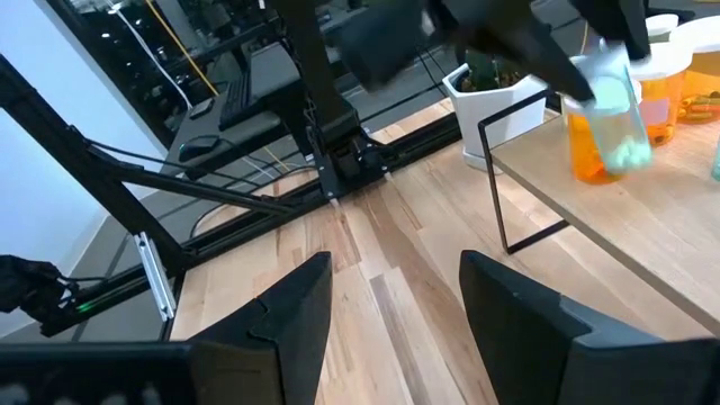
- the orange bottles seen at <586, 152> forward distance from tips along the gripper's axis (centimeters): 16.6
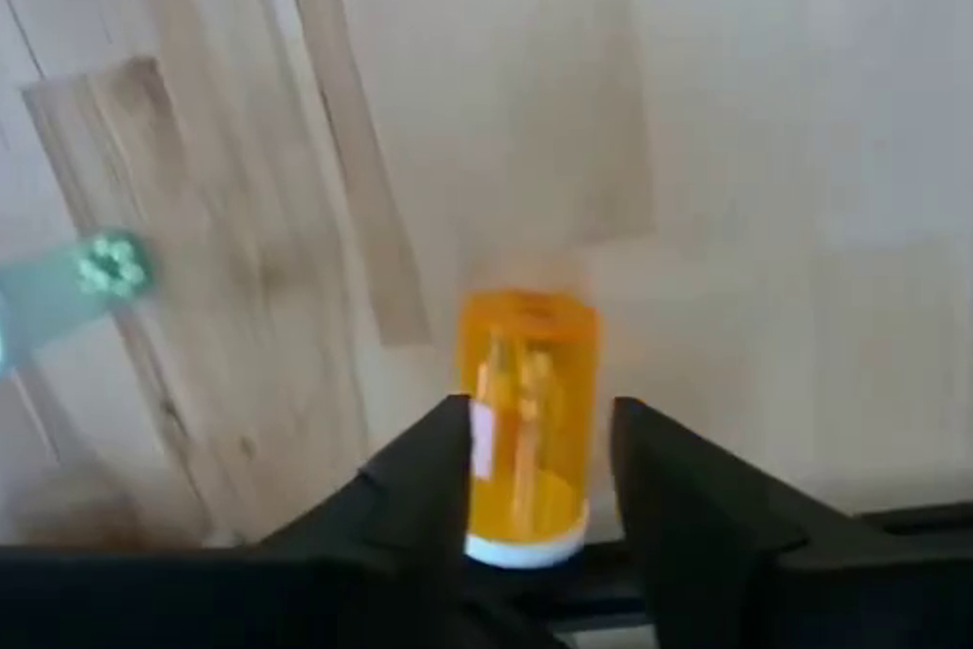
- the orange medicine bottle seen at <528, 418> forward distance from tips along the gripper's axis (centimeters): 2.9
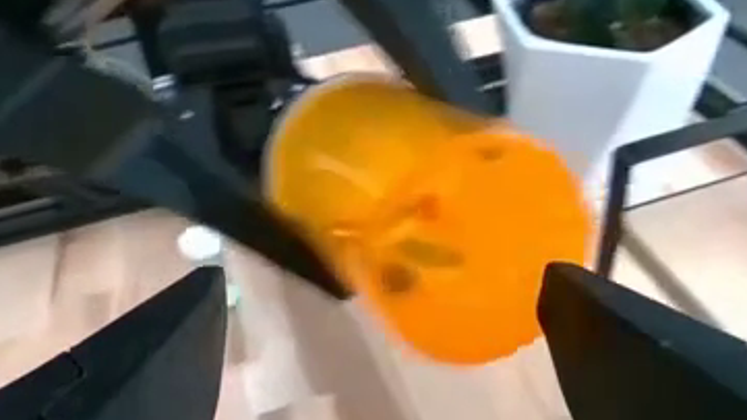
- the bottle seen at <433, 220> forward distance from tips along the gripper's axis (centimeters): 1.9
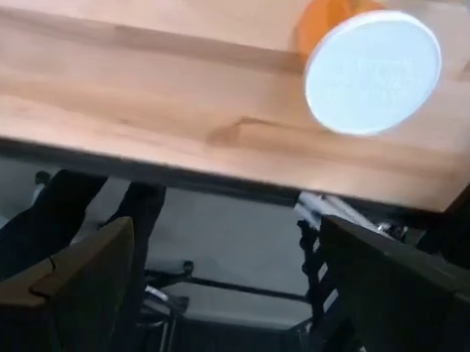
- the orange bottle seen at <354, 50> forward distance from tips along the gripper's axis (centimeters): 2.1
